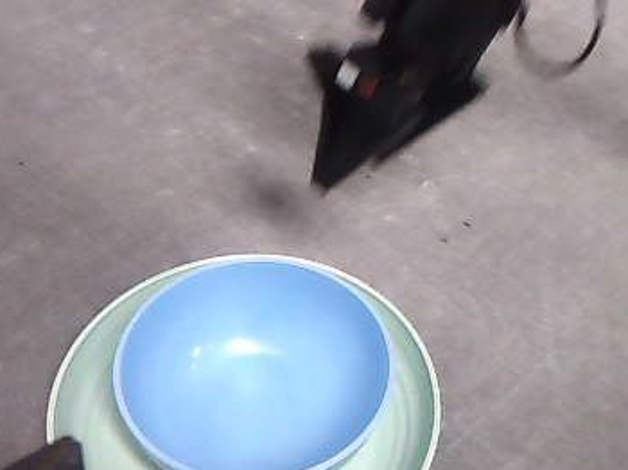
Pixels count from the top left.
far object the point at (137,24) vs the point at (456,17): the point at (137,24)
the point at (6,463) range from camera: 17 inches
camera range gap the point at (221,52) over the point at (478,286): 7 inches
